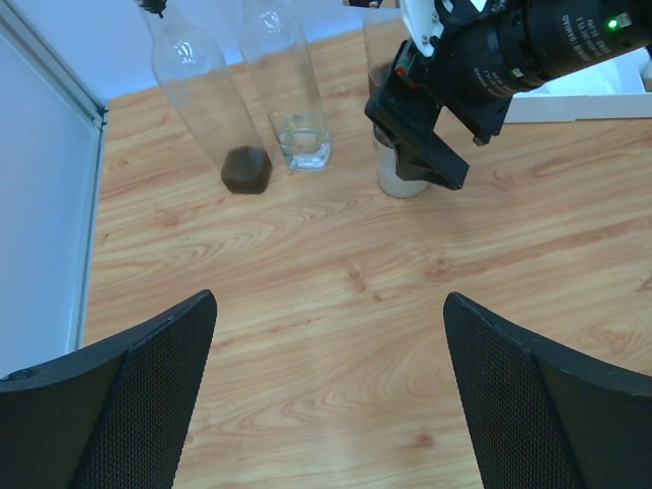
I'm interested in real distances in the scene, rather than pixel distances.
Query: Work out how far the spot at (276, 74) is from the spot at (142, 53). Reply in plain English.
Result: A string stretched from the spot at (276, 74) to the spot at (142, 53) would measure 368 mm.
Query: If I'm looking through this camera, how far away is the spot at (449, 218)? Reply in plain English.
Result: The spot at (449, 218) is at a depth of 449 mm.
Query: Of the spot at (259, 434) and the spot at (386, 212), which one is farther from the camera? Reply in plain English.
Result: Of the pair the spot at (386, 212) and the spot at (259, 434), the one farther out is the spot at (386, 212).
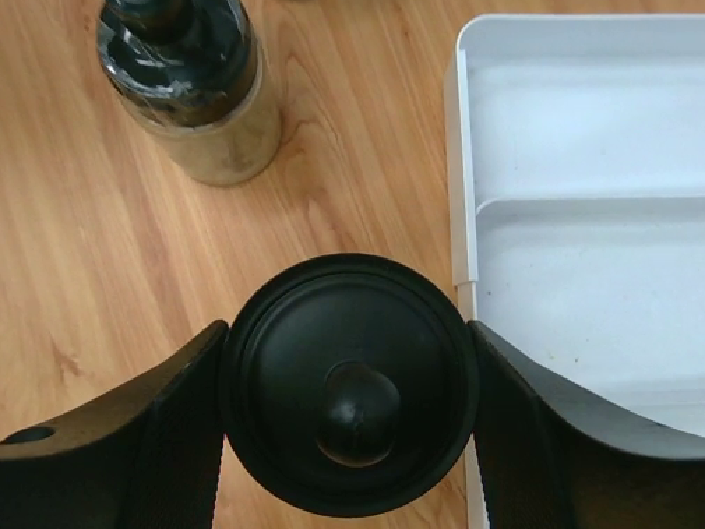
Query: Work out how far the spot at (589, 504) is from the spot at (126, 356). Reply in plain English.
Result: A string stretched from the spot at (589, 504) to the spot at (126, 356) would measure 270 mm.
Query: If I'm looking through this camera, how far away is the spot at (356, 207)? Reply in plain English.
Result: The spot at (356, 207) is at a depth of 303 mm.
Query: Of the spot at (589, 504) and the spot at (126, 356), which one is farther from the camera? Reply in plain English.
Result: Of the pair the spot at (126, 356) and the spot at (589, 504), the one farther out is the spot at (126, 356).
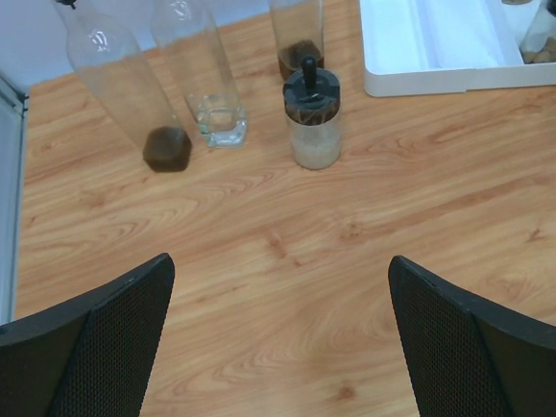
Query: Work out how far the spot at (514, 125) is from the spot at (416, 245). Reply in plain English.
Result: A string stretched from the spot at (514, 125) to the spot at (416, 245) would measure 213 mm.
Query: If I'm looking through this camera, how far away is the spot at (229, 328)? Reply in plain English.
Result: The spot at (229, 328) is at a depth of 402 mm.
